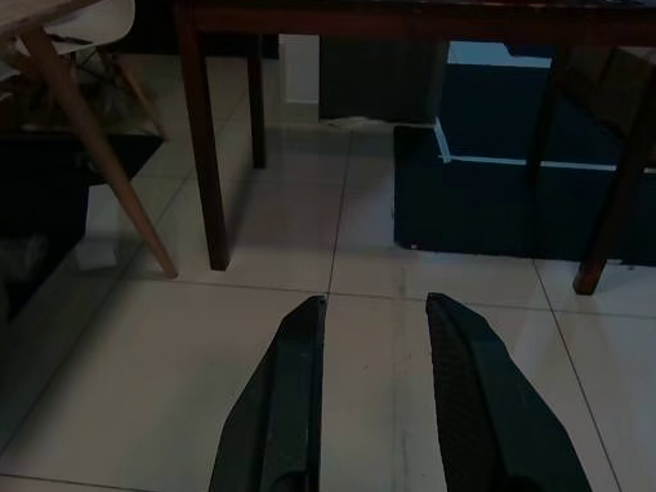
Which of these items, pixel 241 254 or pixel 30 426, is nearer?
pixel 30 426

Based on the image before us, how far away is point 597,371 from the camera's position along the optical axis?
108.5 centimetres

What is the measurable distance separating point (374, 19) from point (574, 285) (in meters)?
0.798

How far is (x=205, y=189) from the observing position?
121.5 centimetres

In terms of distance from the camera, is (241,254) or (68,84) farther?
(241,254)

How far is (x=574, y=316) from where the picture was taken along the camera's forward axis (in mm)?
1217

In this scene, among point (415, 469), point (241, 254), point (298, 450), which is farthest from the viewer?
point (241, 254)

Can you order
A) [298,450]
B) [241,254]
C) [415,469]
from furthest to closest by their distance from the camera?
[241,254], [415,469], [298,450]

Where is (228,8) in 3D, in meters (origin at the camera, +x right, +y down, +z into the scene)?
(-0.187, -0.447, 0.981)

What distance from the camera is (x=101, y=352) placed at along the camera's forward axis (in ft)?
3.642

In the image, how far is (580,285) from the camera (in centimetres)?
127.4

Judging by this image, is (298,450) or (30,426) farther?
(30,426)

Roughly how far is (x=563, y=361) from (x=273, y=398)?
116.6 cm

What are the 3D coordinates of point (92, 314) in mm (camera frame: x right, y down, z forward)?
(-546, 159, 1204)

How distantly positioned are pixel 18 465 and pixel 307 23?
0.946 metres

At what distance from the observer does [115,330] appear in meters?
1.165

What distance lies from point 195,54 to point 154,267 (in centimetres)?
56.9

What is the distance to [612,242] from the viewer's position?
1.194 m

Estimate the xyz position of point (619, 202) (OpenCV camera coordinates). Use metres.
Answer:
(0.626, -0.093, 1.141)

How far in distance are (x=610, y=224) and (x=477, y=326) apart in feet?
4.048

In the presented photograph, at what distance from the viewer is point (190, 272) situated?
1335 millimetres

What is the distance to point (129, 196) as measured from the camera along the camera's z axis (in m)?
1.145

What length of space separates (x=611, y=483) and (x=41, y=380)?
3.518 feet
